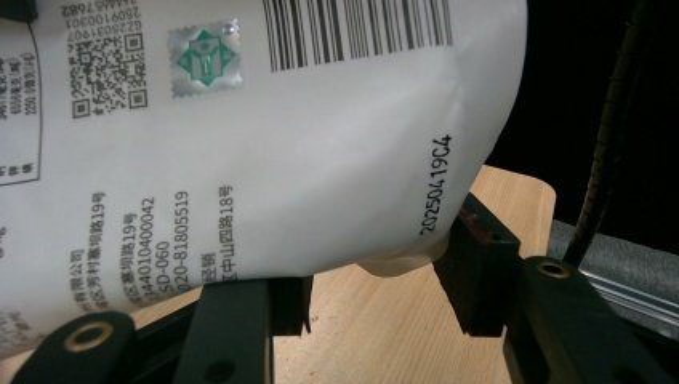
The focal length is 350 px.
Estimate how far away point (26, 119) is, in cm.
5.7
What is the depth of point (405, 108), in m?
0.057
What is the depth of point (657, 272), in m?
0.976
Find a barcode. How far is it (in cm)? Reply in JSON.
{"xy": [324, 31], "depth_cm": 5.9}
